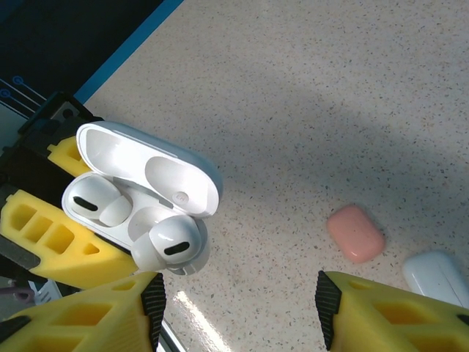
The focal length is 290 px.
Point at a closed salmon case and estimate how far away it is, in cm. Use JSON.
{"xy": [355, 233], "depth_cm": 29.9}
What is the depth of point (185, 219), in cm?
9.6
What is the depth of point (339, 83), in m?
0.406
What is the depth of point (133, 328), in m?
0.069
